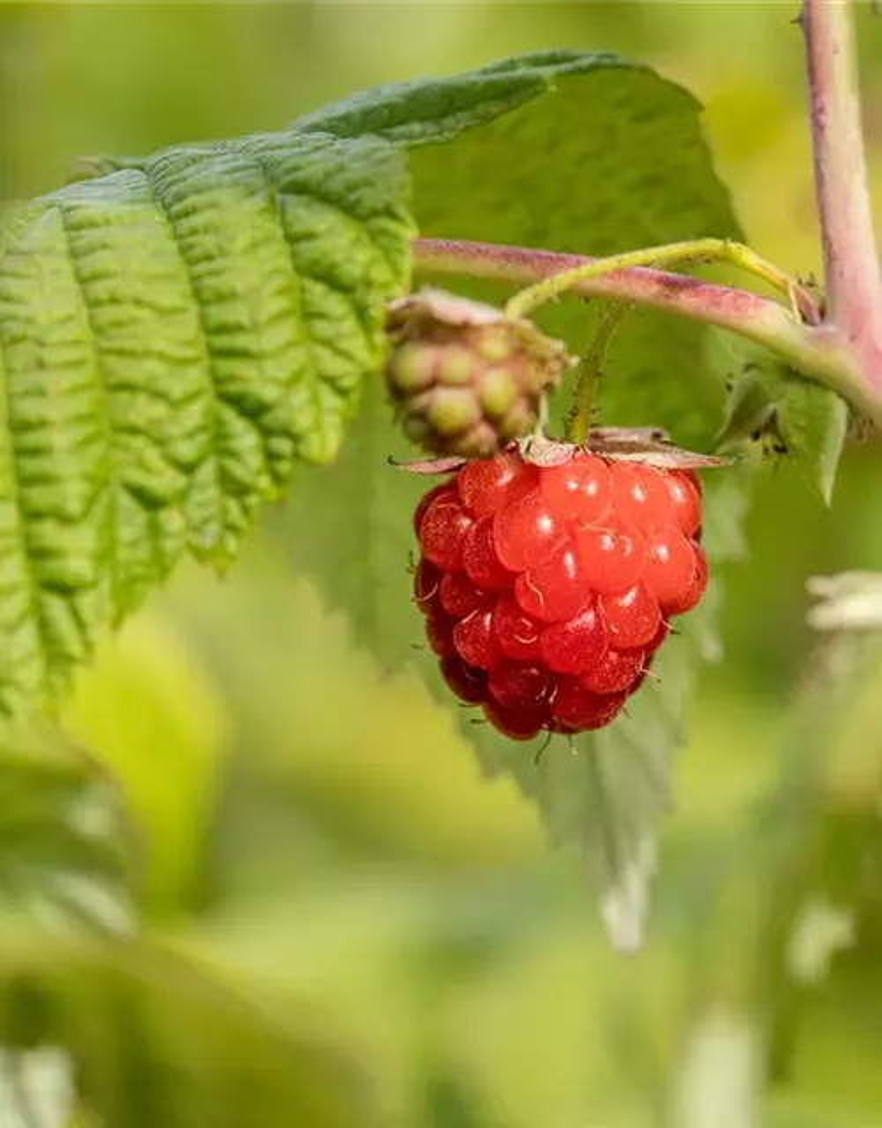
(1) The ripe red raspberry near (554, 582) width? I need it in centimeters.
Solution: 2.0 centimeters
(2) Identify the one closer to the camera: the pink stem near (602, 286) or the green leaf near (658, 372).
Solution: the pink stem
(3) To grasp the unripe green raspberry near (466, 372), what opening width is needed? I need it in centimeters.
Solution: 1.0 centimeters
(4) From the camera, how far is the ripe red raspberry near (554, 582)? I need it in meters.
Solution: 0.202 meters
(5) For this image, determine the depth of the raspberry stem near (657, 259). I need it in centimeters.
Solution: 18.8 centimeters
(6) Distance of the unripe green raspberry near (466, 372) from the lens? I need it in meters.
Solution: 0.179 meters
